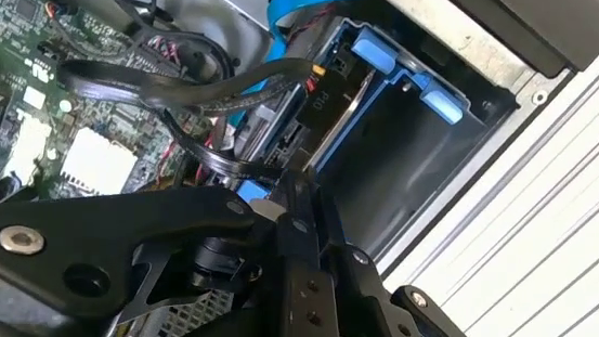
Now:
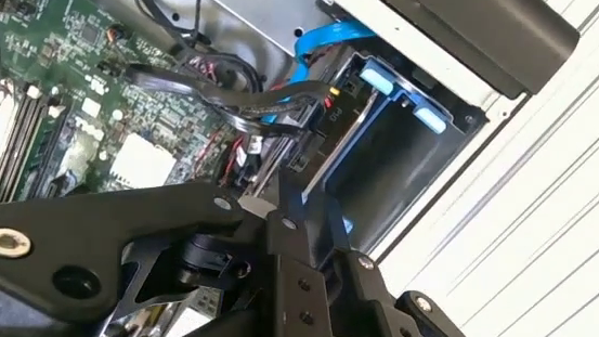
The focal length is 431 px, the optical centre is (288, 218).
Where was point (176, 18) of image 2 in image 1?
out of view
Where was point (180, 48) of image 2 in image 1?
[136, 27]
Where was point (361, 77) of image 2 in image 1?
[353, 51]
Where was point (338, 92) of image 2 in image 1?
[323, 71]
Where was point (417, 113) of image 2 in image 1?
[425, 98]
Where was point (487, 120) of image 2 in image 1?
[518, 106]
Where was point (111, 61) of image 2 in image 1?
[54, 42]
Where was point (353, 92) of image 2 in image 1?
[343, 71]
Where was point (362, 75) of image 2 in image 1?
[354, 48]
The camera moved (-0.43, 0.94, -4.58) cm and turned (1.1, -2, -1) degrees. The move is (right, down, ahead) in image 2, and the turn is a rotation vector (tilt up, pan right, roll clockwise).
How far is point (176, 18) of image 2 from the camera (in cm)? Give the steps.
Same point in image 1: out of view, so can't triangulate
Depth by eye ≈ 33.7 cm
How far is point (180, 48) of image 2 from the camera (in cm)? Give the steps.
Same point in image 1: (136, 27)
Lens distortion: small
Without the rotation = (136, 27) rotated by (-1.1, 2, 1) degrees = (157, 36)
Parallax in x = 157 - 180 = -23 px
Pixels from centre = 157 - 288 = -131 px
Depth = (focal length * move right - pixels from centre * move ahead) / parallax = (431 * (-0.43) - (-131) * (-4.58)) / (-23) = (-185.33 - 599.98) / (-23) = -785.31 / (-23) = 34.1 cm
